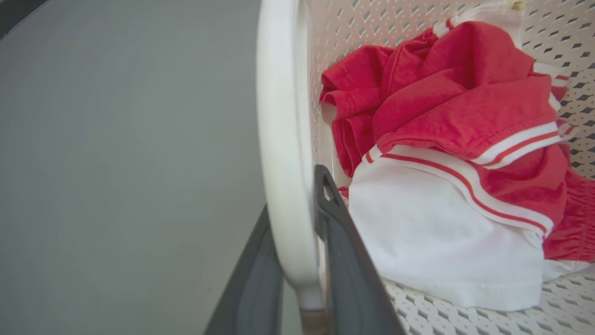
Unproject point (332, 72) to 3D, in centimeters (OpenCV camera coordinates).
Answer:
(3.0, -7.4, 19.3)

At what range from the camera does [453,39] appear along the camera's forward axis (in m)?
0.173

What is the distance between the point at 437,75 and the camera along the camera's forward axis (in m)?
0.176

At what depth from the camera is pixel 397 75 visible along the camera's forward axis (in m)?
0.192

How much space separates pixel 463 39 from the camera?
0.560ft

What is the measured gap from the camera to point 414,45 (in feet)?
0.630

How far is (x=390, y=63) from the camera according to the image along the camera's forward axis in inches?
7.53

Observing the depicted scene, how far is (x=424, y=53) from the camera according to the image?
0.191 m

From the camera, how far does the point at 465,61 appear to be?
172 mm

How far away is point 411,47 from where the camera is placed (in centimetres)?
19.4
